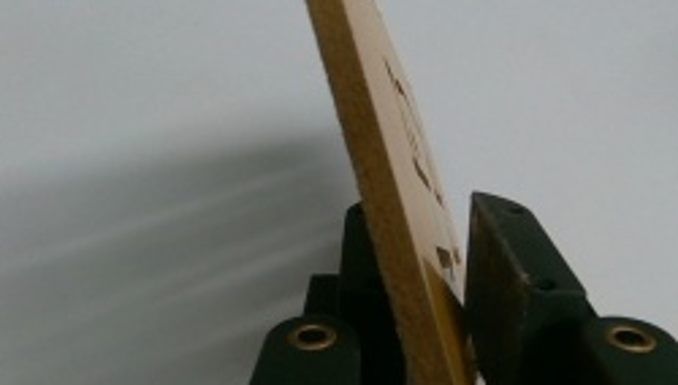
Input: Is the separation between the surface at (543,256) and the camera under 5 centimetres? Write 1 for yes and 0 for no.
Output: 0
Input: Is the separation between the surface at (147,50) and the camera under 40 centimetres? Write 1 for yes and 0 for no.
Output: 1
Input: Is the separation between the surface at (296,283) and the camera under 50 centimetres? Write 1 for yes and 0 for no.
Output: 1
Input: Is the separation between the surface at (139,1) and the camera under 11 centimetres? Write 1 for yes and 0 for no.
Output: 0
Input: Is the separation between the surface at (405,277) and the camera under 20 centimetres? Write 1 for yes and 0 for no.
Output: 1
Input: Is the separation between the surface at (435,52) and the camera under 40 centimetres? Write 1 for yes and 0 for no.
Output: 1
